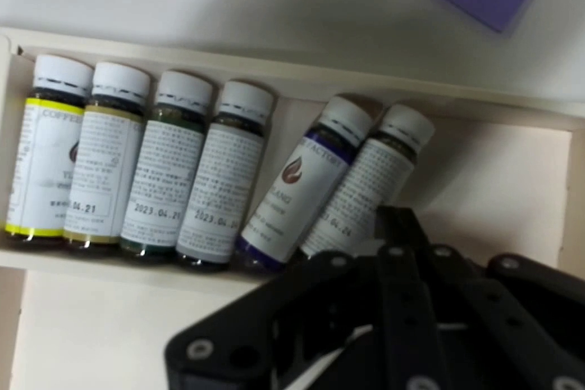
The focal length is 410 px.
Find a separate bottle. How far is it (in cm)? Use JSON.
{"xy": [321, 158], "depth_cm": 16.1}
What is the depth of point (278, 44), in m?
0.193
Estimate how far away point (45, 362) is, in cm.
18.5
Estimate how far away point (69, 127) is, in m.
0.170
